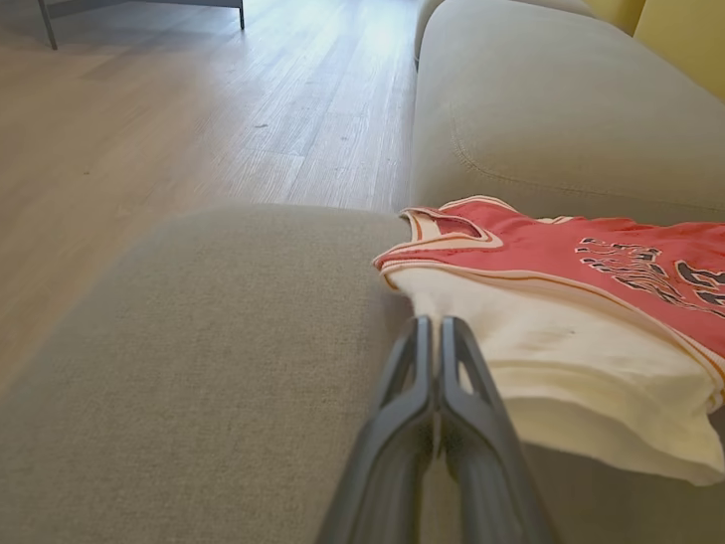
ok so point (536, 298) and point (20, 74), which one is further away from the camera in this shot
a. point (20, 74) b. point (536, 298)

a.

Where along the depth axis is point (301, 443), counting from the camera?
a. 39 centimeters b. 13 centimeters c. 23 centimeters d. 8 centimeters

c.

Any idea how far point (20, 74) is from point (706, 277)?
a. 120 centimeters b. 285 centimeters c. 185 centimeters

c.

